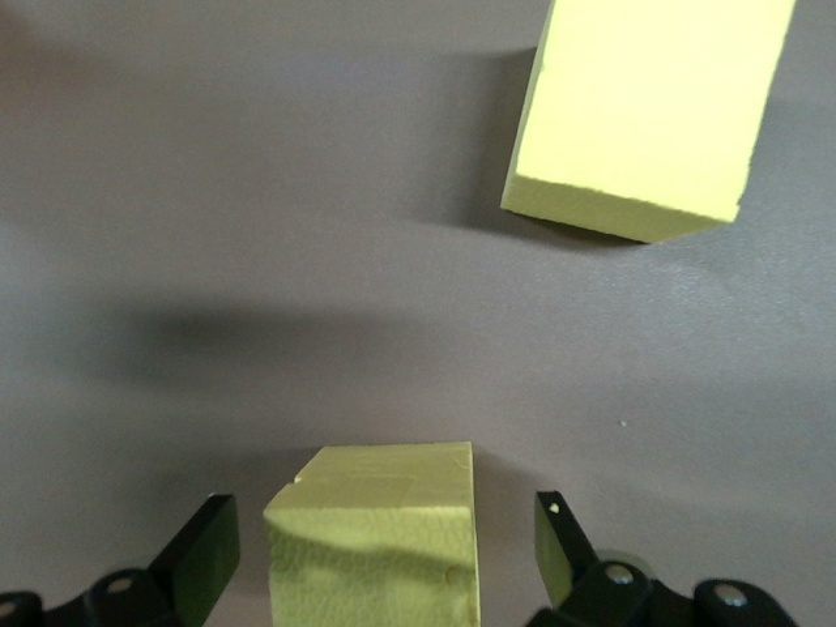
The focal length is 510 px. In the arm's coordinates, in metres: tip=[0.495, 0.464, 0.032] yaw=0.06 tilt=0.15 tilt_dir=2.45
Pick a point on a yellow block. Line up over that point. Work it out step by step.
Yellow block: at (372, 529)
Where the gripper would land: (387, 499)
Gap right in the picture ≈ 0.000 m
Gap up in the picture ≈ 0.002 m
Picture right, in the arm's axes = (cos(yaw), sin(yaw)) = (cos(0.06), sin(0.06)) = (0.998, 0.060)
Picture up, in the arm's axes = (-sin(yaw), cos(yaw)) = (-0.060, 0.998)
Move = gap right * picture right + gap up * picture up = 0.000 * (0.998, 0.060) + 0.002 * (-0.060, 0.998) = (0.000, 0.002) m
Target = tip + move = (0.495, 0.464) + (0.000, 0.002) = (0.495, 0.466) m
Length of the move = sqrt(0.000^2 + 0.002^2) = 0.002 m
Lined up before the move (within 0.02 m)? 0.002 < 0.02, so yes
